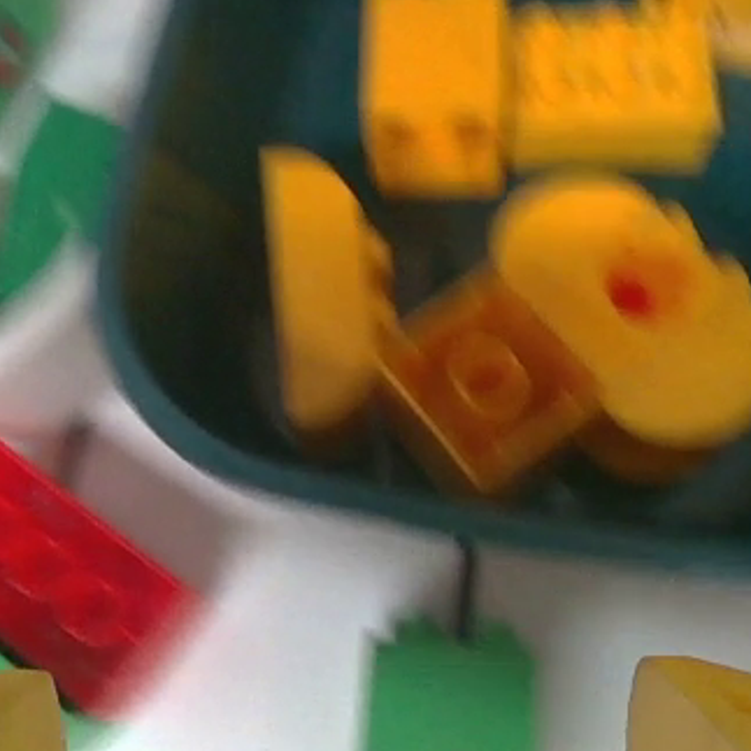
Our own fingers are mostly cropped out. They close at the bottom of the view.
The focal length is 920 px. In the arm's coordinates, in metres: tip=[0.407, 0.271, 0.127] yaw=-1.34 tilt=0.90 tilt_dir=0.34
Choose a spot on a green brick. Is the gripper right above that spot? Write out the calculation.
Green brick: pixel (445, 740)
Going straight down, the gripper lands at: (402, 748)
Offset right in the picture: about 0.008 m
Offset up in the picture: about 0.001 m
Picture right, in the arm's axes = (cos(yaw), sin(yaw)) = (cos(-1.34), sin(-1.34)) = (0.229, -0.973)
Picture up, in the arm's axes = (-sin(yaw), cos(yaw)) = (0.973, 0.229)
Move = offset right * picture right + offset up * picture up = 0.008 * (0.229, -0.973) + 0.001 * (0.973, 0.229) = (0.003, -0.008) m
Goal = tip + move = (0.407, 0.271) + (0.003, -0.008) = (0.410, 0.263) m
Length of the move = sqrt(0.003^2 + (-0.008)^2) = 0.009 m
Lined up (within 0.02 m)? 0.009 < 0.02, so yes
